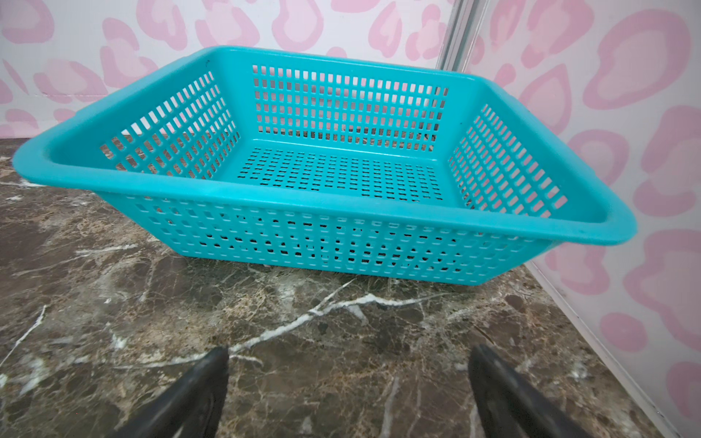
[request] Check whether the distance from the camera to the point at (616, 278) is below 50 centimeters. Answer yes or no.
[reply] yes
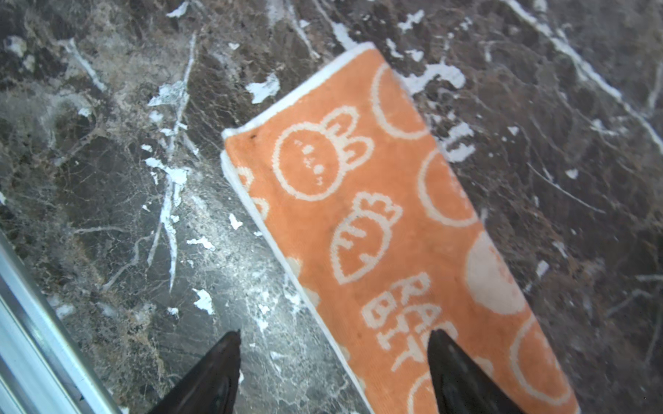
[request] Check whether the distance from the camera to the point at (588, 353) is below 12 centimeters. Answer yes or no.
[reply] no
